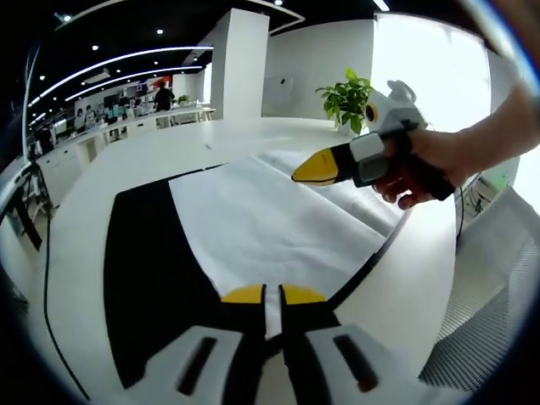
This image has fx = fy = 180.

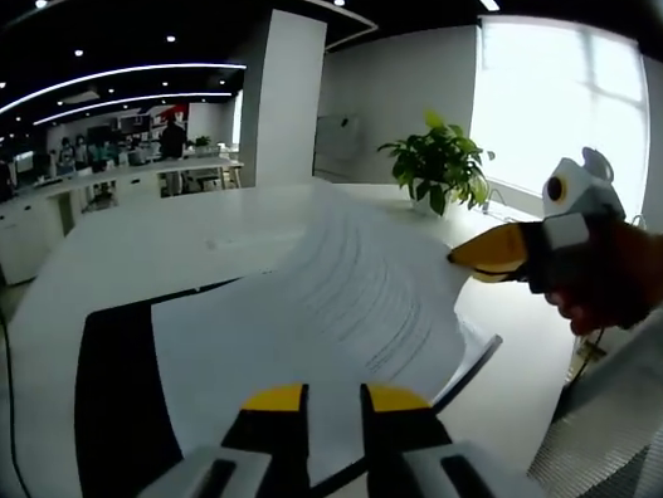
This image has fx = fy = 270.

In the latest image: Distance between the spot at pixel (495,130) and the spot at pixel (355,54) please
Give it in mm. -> roughly 2342 mm
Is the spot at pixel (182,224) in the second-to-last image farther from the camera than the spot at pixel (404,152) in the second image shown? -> no
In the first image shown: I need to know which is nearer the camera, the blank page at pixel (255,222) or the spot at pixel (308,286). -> the spot at pixel (308,286)
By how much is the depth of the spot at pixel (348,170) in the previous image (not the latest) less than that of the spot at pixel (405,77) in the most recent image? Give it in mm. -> 2372 mm
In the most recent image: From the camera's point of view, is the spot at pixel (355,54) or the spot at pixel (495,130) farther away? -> the spot at pixel (355,54)
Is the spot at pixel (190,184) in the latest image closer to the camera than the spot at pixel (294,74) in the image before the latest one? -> no
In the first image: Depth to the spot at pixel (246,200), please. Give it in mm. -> roughly 239 mm
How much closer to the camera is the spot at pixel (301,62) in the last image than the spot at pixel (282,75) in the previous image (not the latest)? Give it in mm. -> 490 mm
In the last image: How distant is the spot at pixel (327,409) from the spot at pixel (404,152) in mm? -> roughly 879 mm
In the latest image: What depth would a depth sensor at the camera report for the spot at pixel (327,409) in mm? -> roughly 194 mm
